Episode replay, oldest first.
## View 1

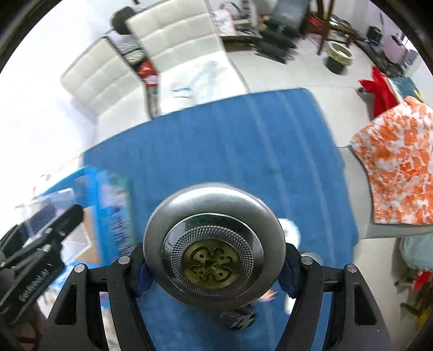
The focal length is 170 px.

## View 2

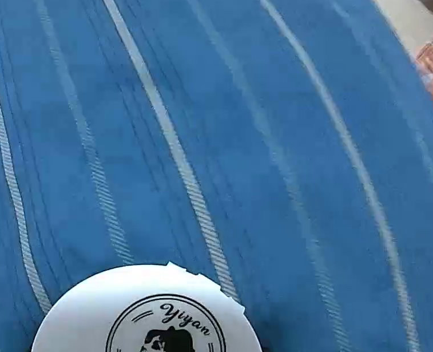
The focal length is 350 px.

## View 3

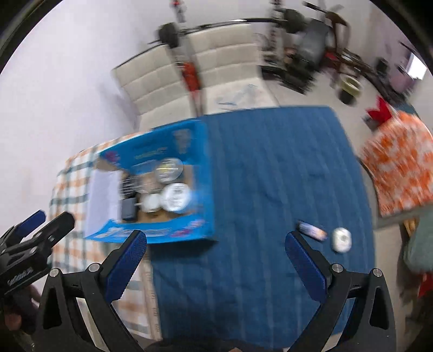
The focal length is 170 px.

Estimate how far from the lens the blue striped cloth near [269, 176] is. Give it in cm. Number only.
38.3
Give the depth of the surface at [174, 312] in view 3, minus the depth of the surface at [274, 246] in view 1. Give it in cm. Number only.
23.9
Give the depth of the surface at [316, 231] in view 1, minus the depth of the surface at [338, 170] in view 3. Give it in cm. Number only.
-11.2
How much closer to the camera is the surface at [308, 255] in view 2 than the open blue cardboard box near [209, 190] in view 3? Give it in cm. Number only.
16.3
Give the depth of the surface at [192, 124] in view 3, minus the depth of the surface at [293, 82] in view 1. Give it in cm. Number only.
-69.0
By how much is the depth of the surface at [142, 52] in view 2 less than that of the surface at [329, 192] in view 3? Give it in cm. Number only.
19.4
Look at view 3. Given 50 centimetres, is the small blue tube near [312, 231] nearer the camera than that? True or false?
True.
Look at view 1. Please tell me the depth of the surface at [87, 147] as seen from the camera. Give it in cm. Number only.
89.8
